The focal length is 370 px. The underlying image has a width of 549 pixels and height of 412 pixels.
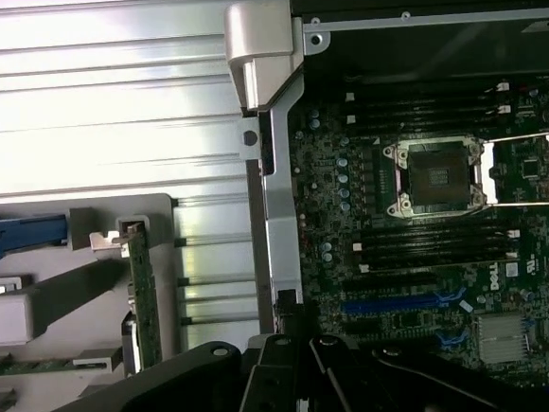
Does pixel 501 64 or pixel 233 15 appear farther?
pixel 501 64

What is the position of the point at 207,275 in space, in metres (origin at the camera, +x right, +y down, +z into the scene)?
(-0.066, 0.069, 0.372)

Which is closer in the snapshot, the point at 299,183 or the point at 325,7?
the point at 325,7

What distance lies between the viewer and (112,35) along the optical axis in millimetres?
364

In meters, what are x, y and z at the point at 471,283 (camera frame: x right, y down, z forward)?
(0.191, 0.075, 0.357)

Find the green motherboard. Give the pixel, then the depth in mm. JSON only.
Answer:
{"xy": [419, 254], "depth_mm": 353}

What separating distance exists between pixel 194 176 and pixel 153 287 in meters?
0.11

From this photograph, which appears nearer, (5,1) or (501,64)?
(501,64)

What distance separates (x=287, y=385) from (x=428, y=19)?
8.02 inches

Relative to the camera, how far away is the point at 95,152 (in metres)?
0.37

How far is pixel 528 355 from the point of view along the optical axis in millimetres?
359

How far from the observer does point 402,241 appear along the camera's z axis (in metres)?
0.35

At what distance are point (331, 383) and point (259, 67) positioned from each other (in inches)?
6.55

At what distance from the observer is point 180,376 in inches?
3.47

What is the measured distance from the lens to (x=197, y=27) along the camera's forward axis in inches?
14.31

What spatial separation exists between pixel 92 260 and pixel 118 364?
0.10 metres

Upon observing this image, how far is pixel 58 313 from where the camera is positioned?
260mm

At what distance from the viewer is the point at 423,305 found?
1.161 feet
